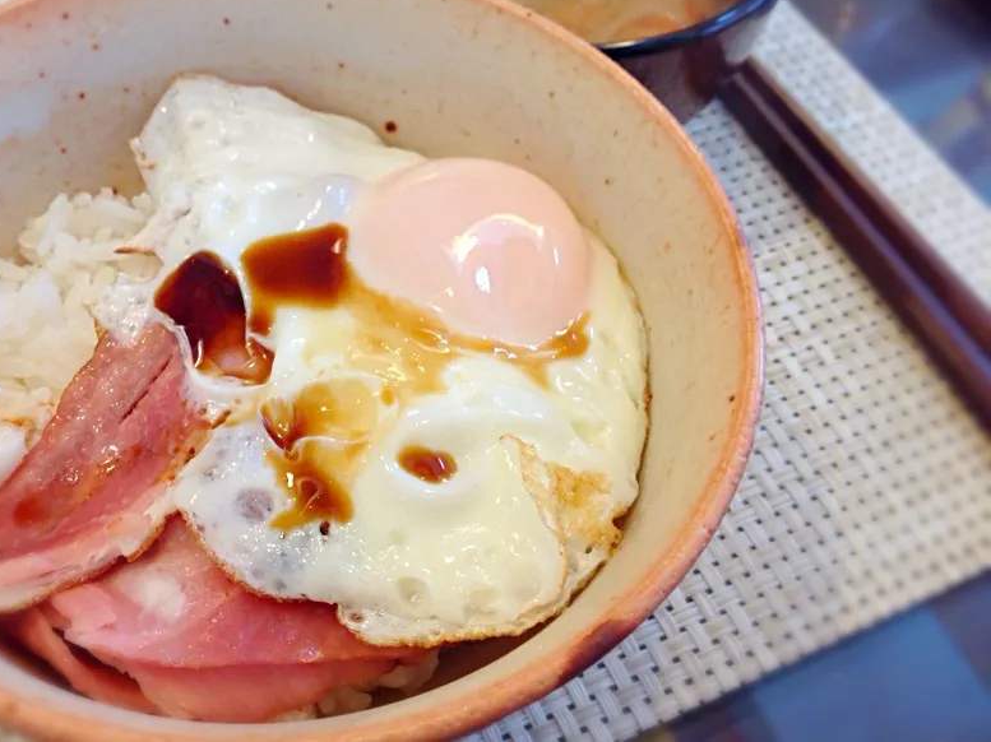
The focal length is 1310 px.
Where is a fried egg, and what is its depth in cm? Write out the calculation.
Pixel: (394, 367)
Edges: (188, 77), (559, 608)
Size in pixels = √((559 − 188)² + (608 − 77)²) = 648 px
True size ≈ 10.1 cm
Distance = focal length × true size ÷ size in pixels = 1310 × 10.1 ÷ 648 = 20.4 cm
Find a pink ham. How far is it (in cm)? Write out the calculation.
Pixel: (199, 615)
Edges: (51, 597), (411, 650)
Size in pixels = √((411 − 51)² + (650 − 597)²) = 364 px
True size ≈ 5.2 cm
Distance = focal length × true size ÷ size in pixels = 1310 × 5.2 ÷ 364 = 18.7 cm
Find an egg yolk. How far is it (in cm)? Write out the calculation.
Pixel: (475, 247)
Edges: (355, 204), (587, 288)
Size in pixels = √((587 − 355)² + (288 − 204)²) = 247 px
True size ≈ 4.0 cm
Distance = focal length × true size ÷ size in pixels = 1310 × 4.0 ÷ 247 = 21.2 cm
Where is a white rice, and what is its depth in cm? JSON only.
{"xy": [21, 330], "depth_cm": 22.0}
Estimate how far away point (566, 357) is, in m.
0.21
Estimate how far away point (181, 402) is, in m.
0.20
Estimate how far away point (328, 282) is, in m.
0.21
